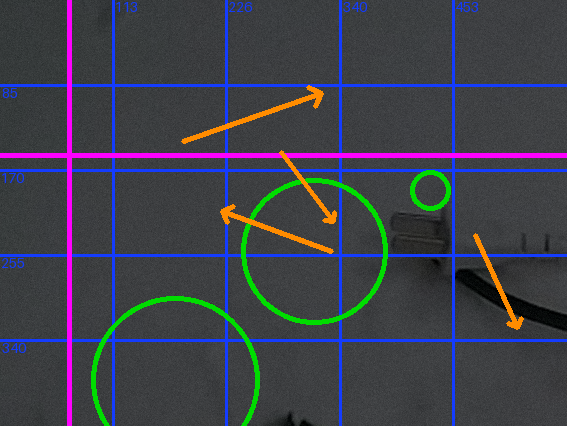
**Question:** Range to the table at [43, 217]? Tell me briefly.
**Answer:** Depth: 26.8 centimetres.

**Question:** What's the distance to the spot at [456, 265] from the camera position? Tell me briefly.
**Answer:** 21.5 centimetres.

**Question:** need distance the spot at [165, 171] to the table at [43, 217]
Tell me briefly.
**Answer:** It's about 4.3 centimetres.

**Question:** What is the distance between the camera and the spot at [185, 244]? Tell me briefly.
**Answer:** Around 24.8 centimetres.

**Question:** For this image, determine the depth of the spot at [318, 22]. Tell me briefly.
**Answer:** It's 28.3 centimetres away.

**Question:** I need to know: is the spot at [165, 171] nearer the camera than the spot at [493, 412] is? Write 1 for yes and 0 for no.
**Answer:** 0

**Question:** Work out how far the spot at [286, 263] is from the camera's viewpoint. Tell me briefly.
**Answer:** Depth: 23.5 centimetres.

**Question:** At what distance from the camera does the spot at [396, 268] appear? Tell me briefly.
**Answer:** Depth: 22.5 centimetres.

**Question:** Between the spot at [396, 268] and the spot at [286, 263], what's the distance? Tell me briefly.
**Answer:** approx 3.3 centimetres

